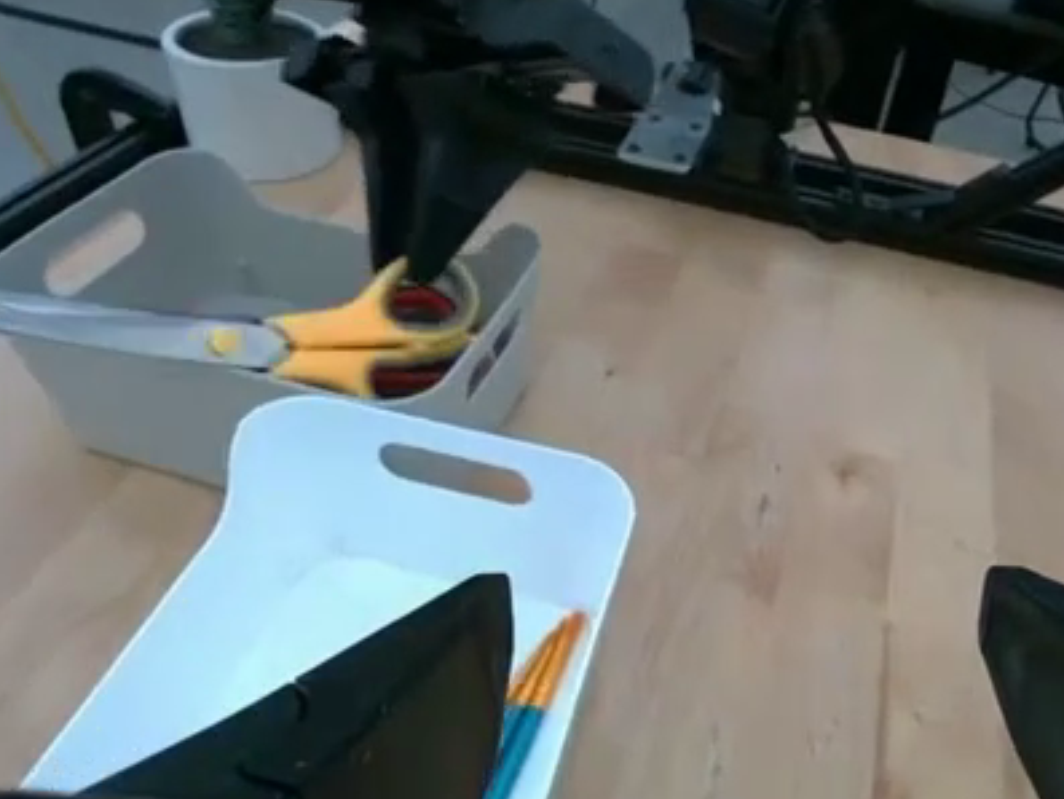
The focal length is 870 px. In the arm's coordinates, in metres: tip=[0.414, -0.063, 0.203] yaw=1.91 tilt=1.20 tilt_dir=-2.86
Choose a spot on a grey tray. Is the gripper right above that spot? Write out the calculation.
Grey tray: pixel (121, 387)
Going straight down, the gripper lands: below the picture
Offset right in the picture ≈ -0.203 m
Offset up in the picture ≈ 0.199 m
Picture right, in the arm's axes = (cos(yaw), sin(yaw)) = (cos(1.91), sin(1.91)) = (-0.333, 0.943)
Picture up, in the arm's axes = (-sin(yaw), cos(yaw)) = (-0.943, -0.333)
Move = offset right × picture right + offset up × picture up = -0.203 × (-0.333, 0.943) + 0.199 × (-0.943, -0.333) = (-0.120, -0.258) m
Target = tip + move = (0.414, -0.063) + (-0.120, -0.258) = (0.294, -0.321) m
Distance to move = √((-0.120)² + (-0.258)²) = 0.285 m
Lined up (within 0.02 m)? 0.285 ≥ 0.02, so no
